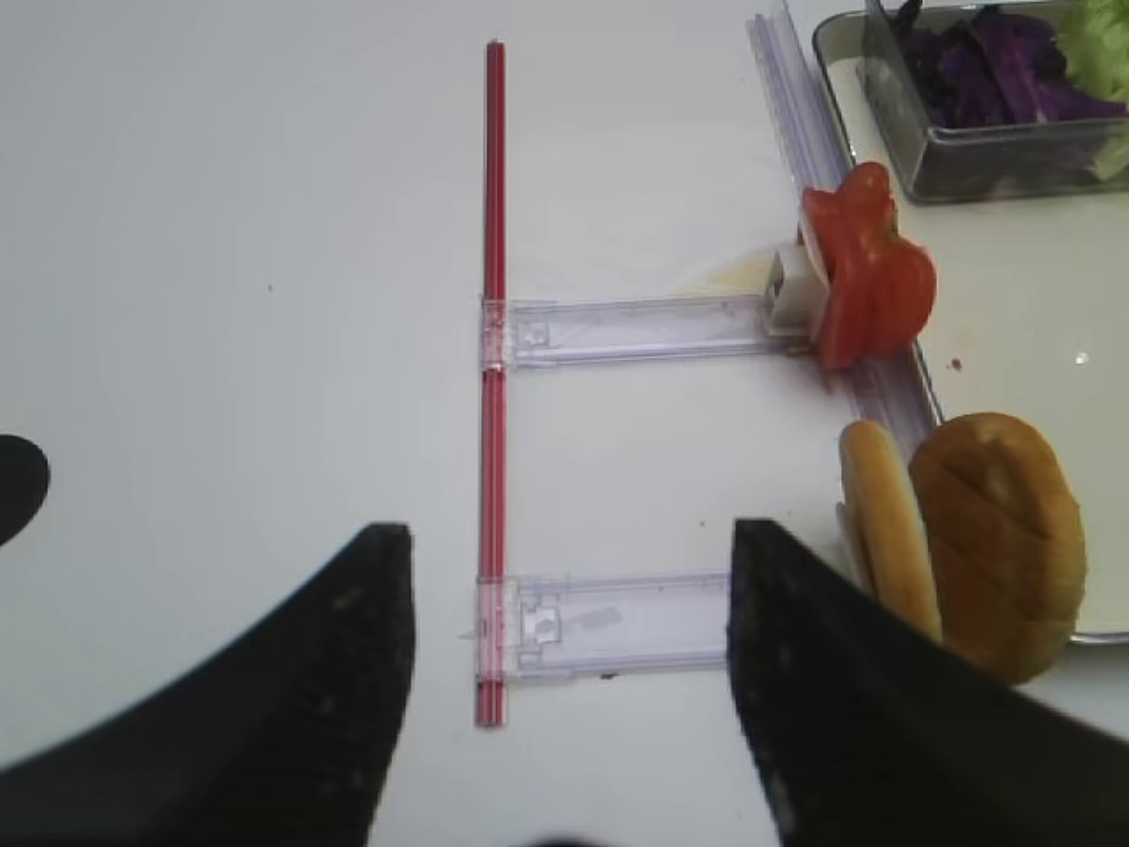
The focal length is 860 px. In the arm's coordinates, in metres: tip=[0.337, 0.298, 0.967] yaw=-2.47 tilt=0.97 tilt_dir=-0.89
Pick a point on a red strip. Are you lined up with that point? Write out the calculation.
Red strip: pixel (491, 542)
Spot straight below the gripper: (575, 813)
Gap right in the image: about -0.033 m
Gap up in the image: about 0.099 m
Image right, in the arm's axes = (cos(yaw), sin(yaw)) = (cos(-2.47), sin(-2.47)) = (-0.783, -0.622)
Image up, in the arm's axes = (-sin(yaw), cos(yaw)) = (0.622, -0.783)
Move = gap right * image right + gap up * image up = -0.033 * (-0.783, -0.622) + 0.099 * (0.622, -0.783) = (0.087, -0.057) m
Goal = tip + move = (0.337, 0.298) + (0.087, -0.057) = (0.424, 0.241) m
Length of the move = sqrt(0.087^2 + (-0.057)^2) = 0.104 m
Lined up (within 0.02 m)? 0.104 >= 0.02, so no
